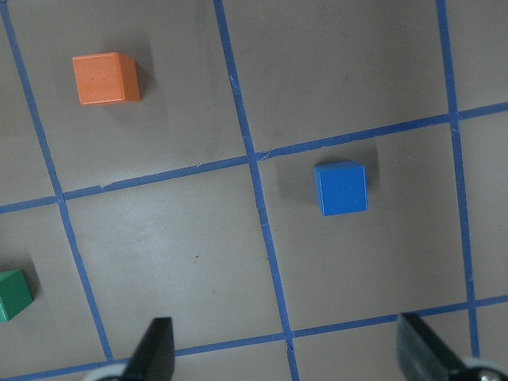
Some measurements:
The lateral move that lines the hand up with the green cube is 0.32 m to the left.
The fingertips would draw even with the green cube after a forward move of 0.29 m.
